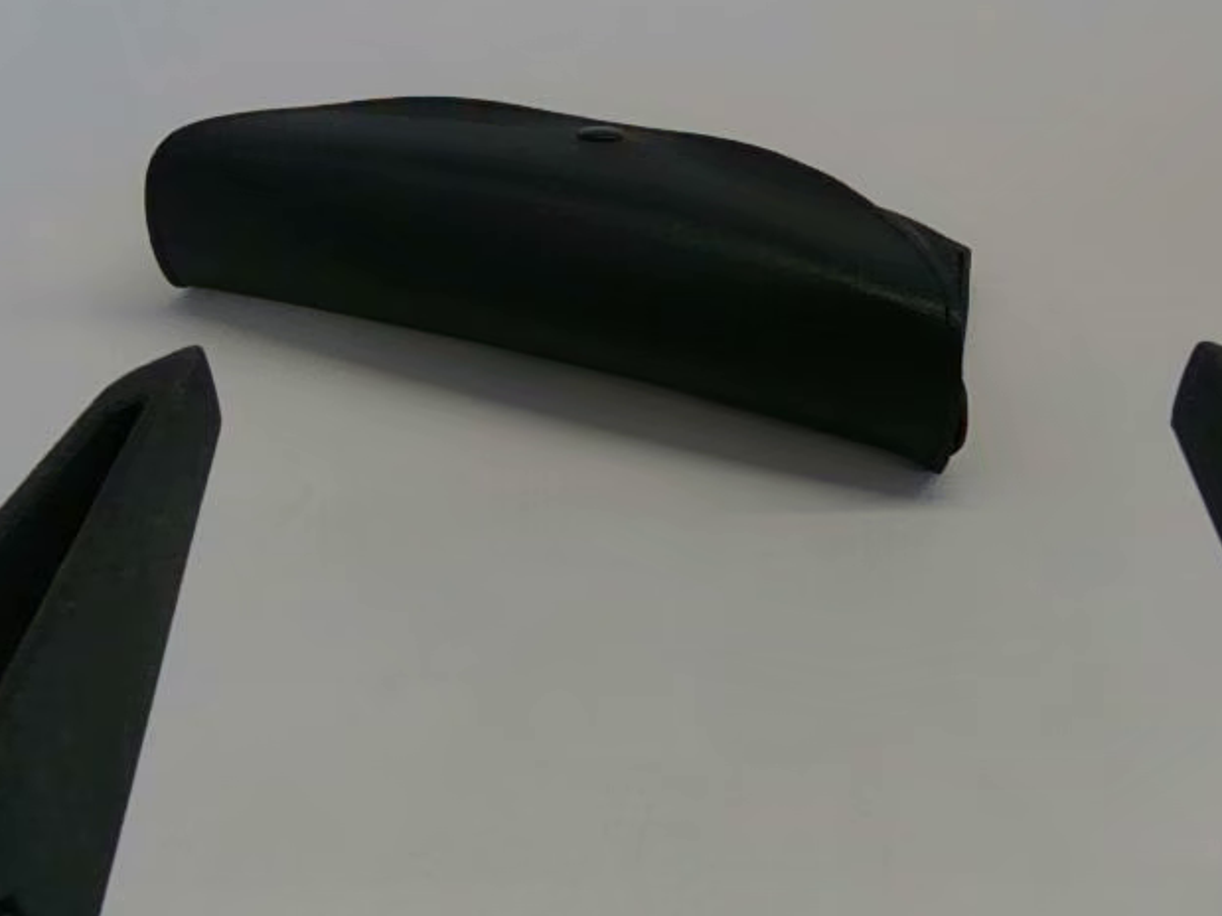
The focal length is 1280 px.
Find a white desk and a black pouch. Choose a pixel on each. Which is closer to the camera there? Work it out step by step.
White desk: at (599, 743), depth ≈ 20.8 cm
Black pouch: at (559, 259), depth ≈ 25.5 cm
Comparison: 20.8 < 25.5
Closer to the camera: white desk
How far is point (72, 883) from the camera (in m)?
0.083
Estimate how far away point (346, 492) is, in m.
0.252
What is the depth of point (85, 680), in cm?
8.7
